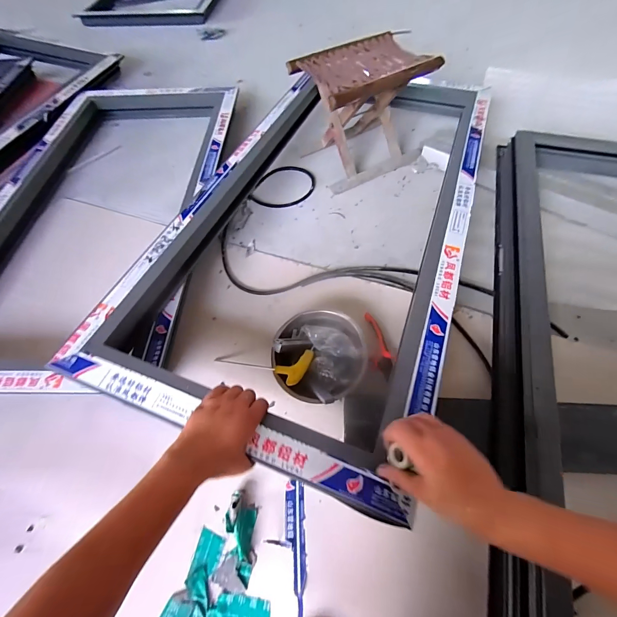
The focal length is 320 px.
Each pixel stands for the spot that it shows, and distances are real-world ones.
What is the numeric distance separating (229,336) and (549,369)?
585 millimetres

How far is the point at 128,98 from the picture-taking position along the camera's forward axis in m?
1.15

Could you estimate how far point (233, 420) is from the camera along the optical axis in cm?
41.1

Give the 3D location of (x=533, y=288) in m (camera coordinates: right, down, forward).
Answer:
(0.409, -0.036, 0.588)

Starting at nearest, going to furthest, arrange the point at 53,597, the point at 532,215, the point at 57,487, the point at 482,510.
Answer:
the point at 53,597, the point at 482,510, the point at 57,487, the point at 532,215

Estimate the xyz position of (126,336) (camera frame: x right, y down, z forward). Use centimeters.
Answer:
(-32.6, 5.0, 57.8)

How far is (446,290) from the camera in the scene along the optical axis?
0.57 m

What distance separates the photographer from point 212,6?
1777 millimetres

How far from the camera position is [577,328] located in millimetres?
704

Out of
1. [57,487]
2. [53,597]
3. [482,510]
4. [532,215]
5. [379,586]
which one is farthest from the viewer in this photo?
[532,215]

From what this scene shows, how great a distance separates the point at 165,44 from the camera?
1.56 m

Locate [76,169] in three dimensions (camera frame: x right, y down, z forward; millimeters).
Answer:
(-718, -430, 1001)

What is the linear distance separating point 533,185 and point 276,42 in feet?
4.67

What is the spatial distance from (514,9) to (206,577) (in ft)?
8.71

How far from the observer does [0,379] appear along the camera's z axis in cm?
58.4

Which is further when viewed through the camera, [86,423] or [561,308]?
[561,308]

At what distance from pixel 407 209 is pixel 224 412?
2.444ft

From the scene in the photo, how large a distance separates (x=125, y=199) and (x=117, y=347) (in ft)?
2.02

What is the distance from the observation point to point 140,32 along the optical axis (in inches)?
63.42

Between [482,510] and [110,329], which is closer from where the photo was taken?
[482,510]

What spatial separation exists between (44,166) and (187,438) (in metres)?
1.02

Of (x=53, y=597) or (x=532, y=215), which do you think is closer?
(x=53, y=597)

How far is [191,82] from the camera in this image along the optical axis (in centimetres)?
129.4
